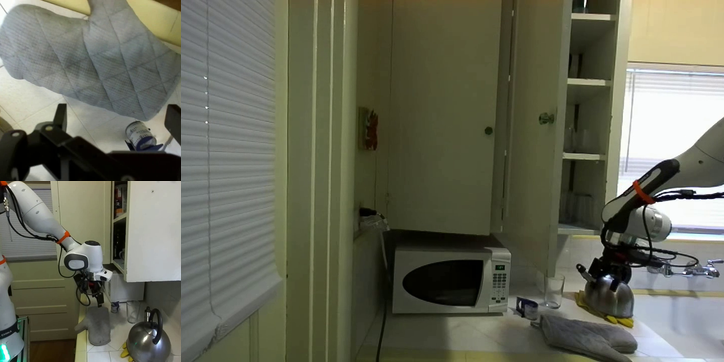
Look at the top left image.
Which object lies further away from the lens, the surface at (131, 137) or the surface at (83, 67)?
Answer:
surface at (131, 137)
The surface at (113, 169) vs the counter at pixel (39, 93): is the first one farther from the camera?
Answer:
No.
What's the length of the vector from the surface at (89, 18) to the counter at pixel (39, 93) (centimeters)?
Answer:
15.6
